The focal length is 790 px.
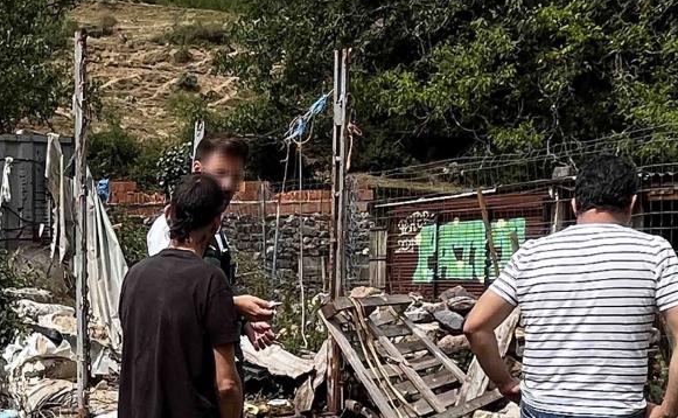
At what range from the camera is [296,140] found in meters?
8.63

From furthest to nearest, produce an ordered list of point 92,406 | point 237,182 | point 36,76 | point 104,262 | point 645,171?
1. point 36,76
2. point 645,171
3. point 104,262
4. point 92,406
5. point 237,182

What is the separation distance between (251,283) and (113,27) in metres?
29.5

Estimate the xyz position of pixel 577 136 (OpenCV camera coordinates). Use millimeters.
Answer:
(4297, -1373, 15593)

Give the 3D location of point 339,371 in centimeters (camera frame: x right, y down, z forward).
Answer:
(-2, 134, 673)

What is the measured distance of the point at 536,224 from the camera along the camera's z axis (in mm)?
11333

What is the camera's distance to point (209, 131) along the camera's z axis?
1979 cm

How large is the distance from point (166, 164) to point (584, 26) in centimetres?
787

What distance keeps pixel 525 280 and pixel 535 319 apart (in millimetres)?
152

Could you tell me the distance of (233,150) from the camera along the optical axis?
11.8 ft

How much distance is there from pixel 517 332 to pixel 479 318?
441 cm

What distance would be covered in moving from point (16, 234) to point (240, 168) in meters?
6.97

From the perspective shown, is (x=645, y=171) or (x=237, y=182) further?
(x=645, y=171)

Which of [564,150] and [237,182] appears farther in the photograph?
[564,150]

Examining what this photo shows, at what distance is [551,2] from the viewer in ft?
49.8

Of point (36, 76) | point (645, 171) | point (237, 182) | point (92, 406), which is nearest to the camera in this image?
point (237, 182)

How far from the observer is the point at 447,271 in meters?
12.7

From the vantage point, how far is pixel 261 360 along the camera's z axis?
290 inches

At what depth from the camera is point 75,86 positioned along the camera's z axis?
5.96 metres

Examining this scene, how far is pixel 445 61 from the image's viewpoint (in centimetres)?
1520

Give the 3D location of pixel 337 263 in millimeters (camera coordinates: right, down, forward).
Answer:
(-30, 438, 6579)

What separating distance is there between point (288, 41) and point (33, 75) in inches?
225
